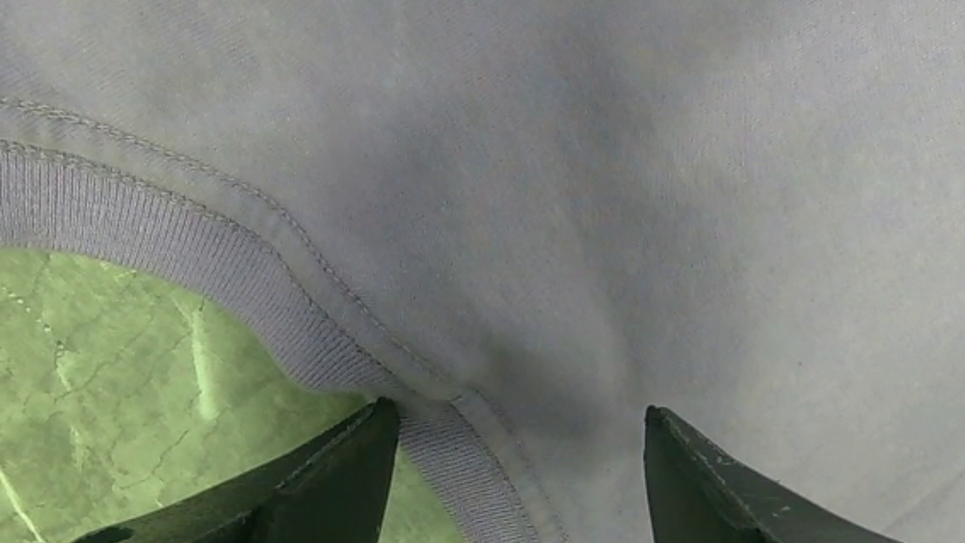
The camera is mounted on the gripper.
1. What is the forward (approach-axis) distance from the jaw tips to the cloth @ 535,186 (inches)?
1.2 inches.
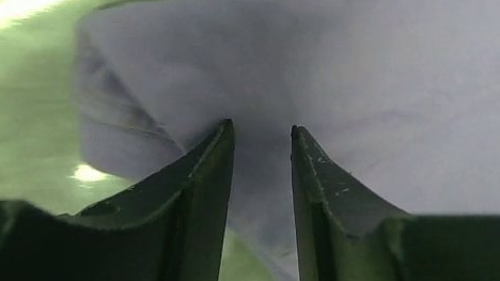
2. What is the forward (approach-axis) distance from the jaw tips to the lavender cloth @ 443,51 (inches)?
1.6 inches.
